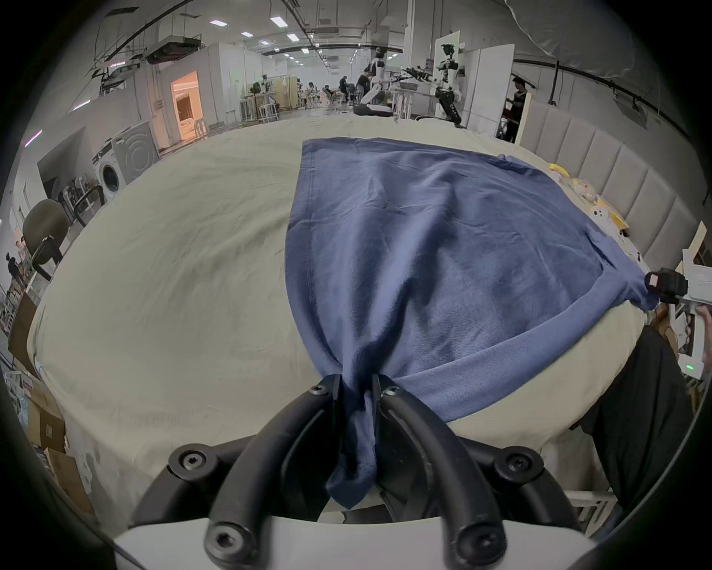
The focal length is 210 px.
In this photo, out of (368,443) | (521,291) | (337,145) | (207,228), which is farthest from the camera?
(337,145)

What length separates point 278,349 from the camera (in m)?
0.109

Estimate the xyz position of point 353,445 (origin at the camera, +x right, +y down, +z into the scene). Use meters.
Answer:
(-0.001, 0.072, 0.077)

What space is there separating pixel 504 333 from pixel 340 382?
0.106m

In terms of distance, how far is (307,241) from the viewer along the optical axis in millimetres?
162

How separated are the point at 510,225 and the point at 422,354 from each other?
201mm

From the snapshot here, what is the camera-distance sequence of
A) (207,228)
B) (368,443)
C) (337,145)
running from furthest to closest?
(337,145)
(207,228)
(368,443)

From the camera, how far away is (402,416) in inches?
2.59

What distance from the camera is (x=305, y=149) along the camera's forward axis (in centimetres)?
30.8

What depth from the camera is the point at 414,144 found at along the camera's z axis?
13.90 inches

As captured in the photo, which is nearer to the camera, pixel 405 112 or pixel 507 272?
pixel 507 272

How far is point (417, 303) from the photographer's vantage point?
0.411 ft

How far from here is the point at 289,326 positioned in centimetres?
11.8

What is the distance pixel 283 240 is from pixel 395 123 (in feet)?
2.468

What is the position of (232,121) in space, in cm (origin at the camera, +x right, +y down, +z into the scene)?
(-354.7, -471.4, 412.4)

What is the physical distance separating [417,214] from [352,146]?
22.7cm

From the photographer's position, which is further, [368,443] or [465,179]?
[465,179]

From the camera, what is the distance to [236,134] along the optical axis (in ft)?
1.921

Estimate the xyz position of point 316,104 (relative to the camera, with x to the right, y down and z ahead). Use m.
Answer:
(-1.222, -5.525, 4.785)

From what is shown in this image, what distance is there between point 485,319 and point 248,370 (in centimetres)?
14.6

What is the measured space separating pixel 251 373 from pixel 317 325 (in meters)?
0.047

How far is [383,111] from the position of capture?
2.862 meters

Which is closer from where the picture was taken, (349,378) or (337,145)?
(349,378)
